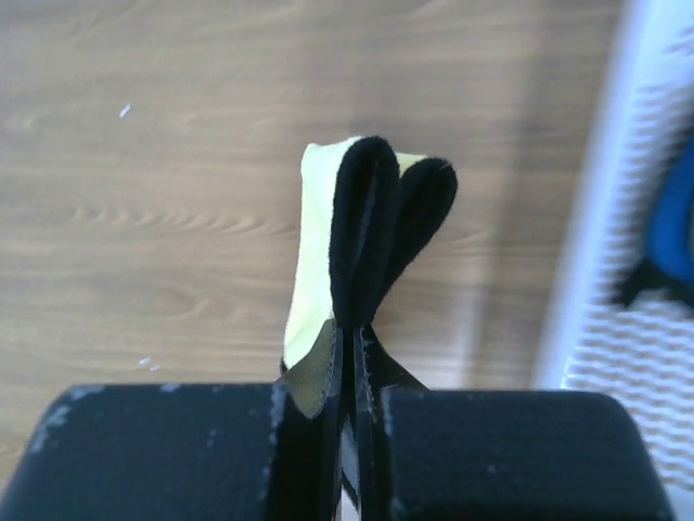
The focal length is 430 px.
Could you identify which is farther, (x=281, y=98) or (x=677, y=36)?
(x=281, y=98)

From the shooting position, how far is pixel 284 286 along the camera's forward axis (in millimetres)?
347

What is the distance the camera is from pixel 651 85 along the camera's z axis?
0.273m

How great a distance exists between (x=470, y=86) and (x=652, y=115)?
0.121 meters

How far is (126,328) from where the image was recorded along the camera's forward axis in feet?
1.226

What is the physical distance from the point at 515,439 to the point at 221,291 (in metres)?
0.344

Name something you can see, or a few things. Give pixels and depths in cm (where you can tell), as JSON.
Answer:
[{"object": "white basket", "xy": [603, 271], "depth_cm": 29.3}, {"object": "folded yellow towel", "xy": [325, 244]}, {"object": "blue-edged dark towel", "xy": [670, 223], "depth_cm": 25.9}]

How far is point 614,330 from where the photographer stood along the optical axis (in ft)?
0.976

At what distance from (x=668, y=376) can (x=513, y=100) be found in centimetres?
22.4

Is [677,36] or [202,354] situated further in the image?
[202,354]

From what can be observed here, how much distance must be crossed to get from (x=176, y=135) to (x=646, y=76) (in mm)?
350

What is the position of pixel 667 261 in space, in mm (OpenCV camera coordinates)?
(196, 13, 263)

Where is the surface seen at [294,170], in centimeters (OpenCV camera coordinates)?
(-4.9, -5.8, 34.3)

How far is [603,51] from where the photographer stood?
0.991 feet

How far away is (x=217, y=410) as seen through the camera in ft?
0.127

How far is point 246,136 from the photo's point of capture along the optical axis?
34.8 cm

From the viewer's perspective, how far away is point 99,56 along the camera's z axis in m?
0.369
